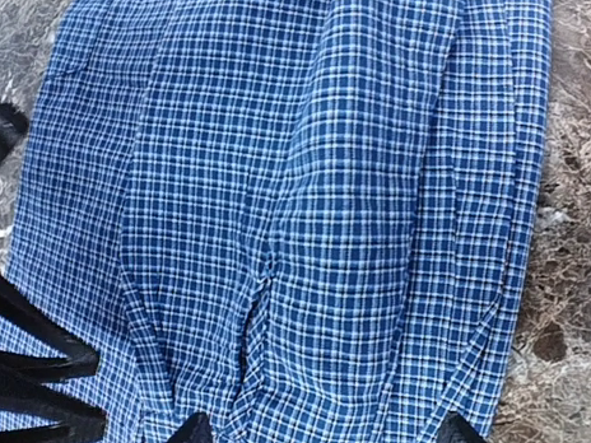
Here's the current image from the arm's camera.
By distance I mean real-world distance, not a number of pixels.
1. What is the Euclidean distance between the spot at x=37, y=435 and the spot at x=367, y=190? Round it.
17 centimetres
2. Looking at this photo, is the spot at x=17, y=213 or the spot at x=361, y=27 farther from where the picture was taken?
The spot at x=17, y=213
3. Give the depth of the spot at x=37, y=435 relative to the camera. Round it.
14 centimetres
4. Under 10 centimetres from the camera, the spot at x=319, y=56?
No
